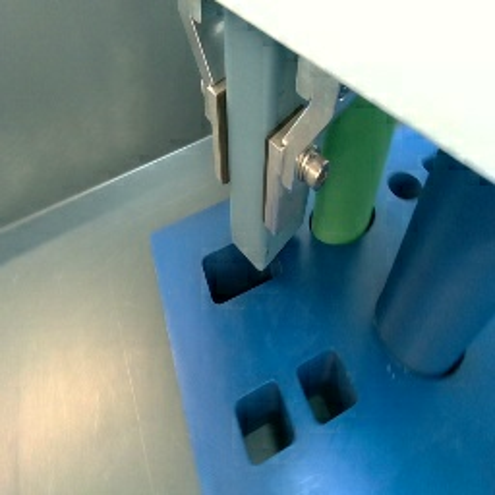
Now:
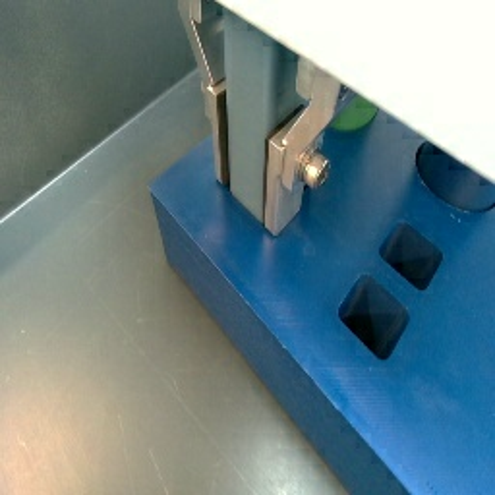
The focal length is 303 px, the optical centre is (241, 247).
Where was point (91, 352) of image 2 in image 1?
[90, 310]
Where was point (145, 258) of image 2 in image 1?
[148, 260]
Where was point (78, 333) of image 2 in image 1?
[88, 293]
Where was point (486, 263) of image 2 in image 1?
[362, 384]
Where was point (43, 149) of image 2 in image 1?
[110, 156]
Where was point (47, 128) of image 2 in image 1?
[115, 142]
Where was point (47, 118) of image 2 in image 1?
[116, 136]
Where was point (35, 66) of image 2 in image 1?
[115, 100]
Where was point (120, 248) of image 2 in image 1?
[135, 245]
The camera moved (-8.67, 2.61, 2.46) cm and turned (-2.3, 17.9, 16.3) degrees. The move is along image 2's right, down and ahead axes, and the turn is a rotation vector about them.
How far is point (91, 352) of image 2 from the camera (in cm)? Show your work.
In image 1: (90, 310)
Lens distortion: small, but non-square pixels can throw off triangulation
Depth by eye ≈ 16.5 cm
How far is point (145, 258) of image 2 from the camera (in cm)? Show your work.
In image 1: (148, 260)
Lens distortion: small
Without the rotation = (148, 260) rotated by (2.3, -17.9, -16.3) degrees = (38, 294)
Parallax in x = 38 − 145 = -107 px
Pixels from centre = 38 − 241 = -203 px
Depth = (focal length × move right − pixels from centre × move ahead) / parallax = (303 × (-8.67) − (-203) × 2.46) / (-107) = (-2627.01 − (-499.38)) / (-107) = -2127.63 / (-107) = 19.9 cm
